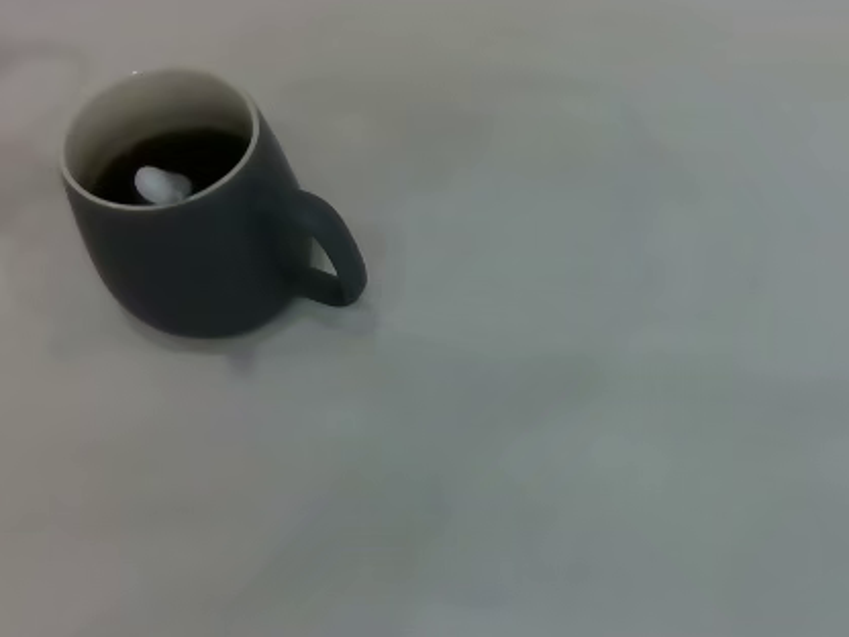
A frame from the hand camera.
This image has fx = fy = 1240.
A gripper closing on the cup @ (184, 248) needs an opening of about 9.6 cm.
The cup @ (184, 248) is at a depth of 51.2 cm.
